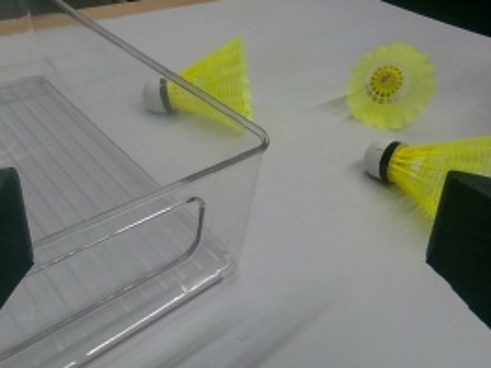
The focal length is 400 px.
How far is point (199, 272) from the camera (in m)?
0.193
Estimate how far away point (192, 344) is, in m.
0.172
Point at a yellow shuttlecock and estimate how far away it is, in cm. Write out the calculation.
Location: (391, 77)
Edge pixels: (359, 63), (423, 109)
Size in the image = √((423 - 359)² + (109 - 63)²) = 79 px
Real size ≈ 6.2 cm
Depth = focal length · real size / size in the image = 400 · 6.2 / 79 = 31.4 cm
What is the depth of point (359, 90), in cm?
32.5
